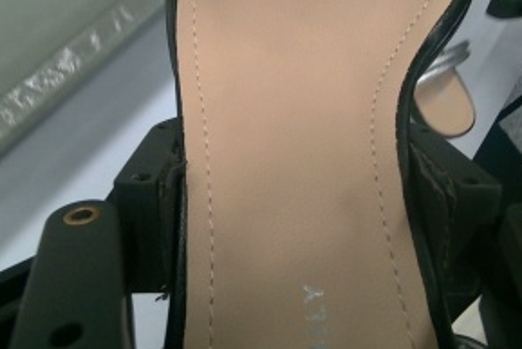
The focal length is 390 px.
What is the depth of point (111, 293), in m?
0.055
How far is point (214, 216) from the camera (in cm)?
8.0
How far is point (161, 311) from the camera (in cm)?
25.6
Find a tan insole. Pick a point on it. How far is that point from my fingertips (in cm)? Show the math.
Where the fingertips would meet: at (283, 136), depth: about 10.8 cm
Tan insole: at (441, 98), depth: about 28.8 cm
Ahead = object depth - fingertip depth = 28.8 - 10.8 = 18.0 cm
Right of the fingertips: about 12.5 cm
Down from the fingertips: about -3.6 cm
Total distance = sqrt(ahead^2 + right^2 + down^2) = sqrt(18.0^2 + 12.5^2 + (-3.6)^2) = 22.2 cm
